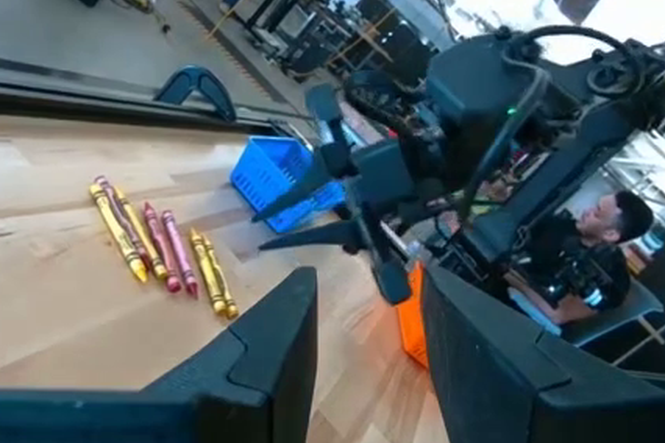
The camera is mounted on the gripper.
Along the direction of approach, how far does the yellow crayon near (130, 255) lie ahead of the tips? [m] about 0.224 metres
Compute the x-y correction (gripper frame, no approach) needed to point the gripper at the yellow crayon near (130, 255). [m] left by 0.151 metres / down by 0.098 metres
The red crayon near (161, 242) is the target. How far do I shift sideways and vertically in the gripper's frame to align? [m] left by 0.141 metres / down by 0.104 metres
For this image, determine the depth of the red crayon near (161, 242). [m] about 0.389 metres
